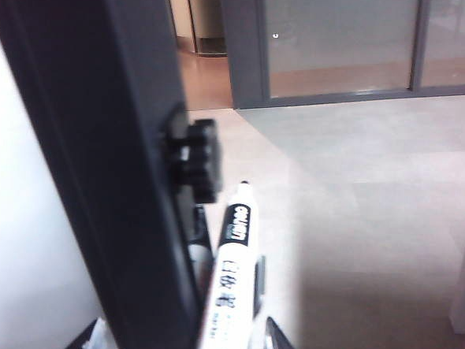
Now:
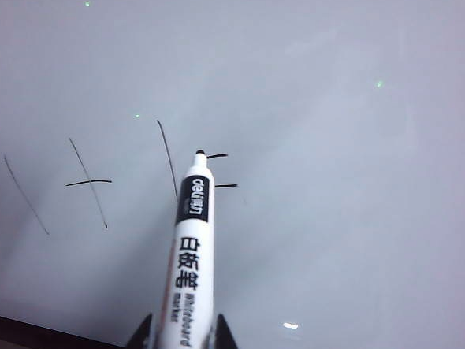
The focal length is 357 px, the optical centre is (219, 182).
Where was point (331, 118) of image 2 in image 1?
out of view
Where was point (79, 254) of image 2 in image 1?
out of view
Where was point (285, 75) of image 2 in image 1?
out of view
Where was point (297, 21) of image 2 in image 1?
out of view
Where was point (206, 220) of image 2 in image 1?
moved
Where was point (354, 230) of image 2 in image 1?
out of view
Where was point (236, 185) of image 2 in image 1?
out of view
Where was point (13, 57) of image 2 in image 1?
out of view
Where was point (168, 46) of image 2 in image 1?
out of view
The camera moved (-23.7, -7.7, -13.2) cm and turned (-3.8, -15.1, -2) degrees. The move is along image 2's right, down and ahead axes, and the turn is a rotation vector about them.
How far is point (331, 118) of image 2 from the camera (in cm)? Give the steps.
In image 1: out of view, so can't triangulate
Depth by eye ≈ 23.6 cm
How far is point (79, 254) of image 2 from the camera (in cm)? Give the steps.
In image 1: out of view, so can't triangulate
Depth by eye ≈ 43.6 cm
